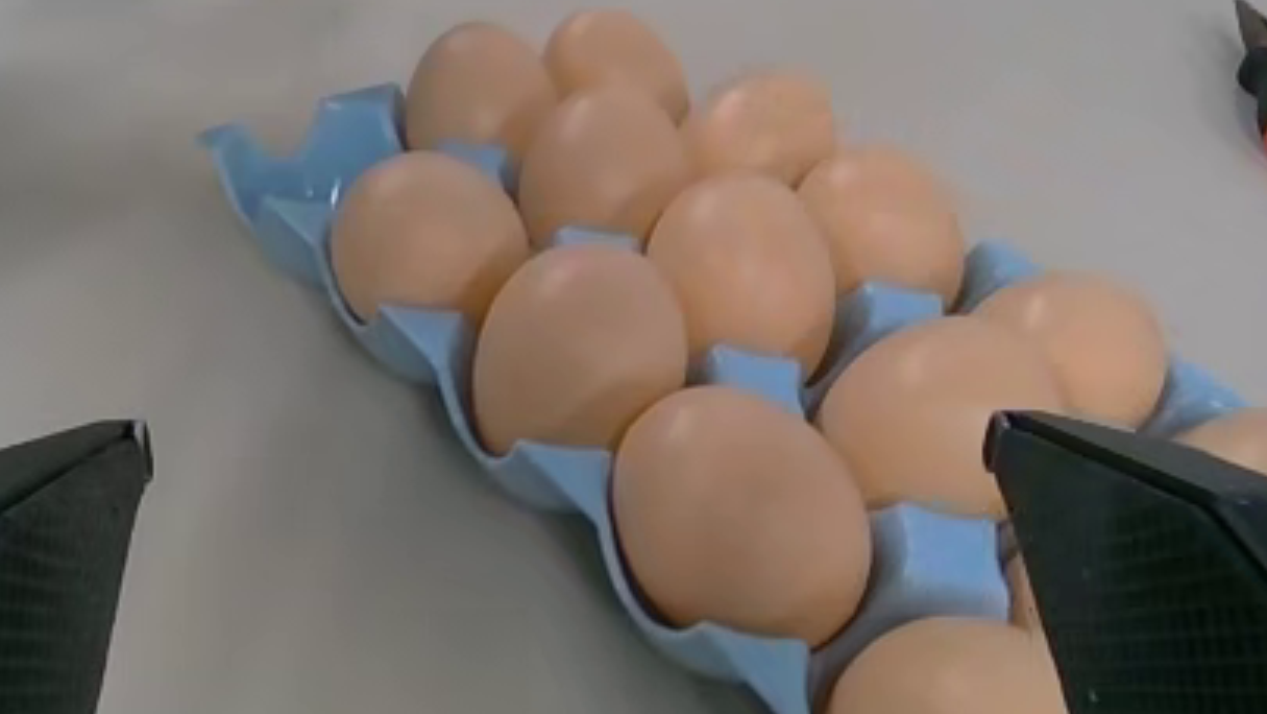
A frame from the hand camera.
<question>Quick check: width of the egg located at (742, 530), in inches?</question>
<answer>1.8 inches wide.</answer>
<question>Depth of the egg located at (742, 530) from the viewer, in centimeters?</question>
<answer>Approximately 21.2 centimeters.</answer>
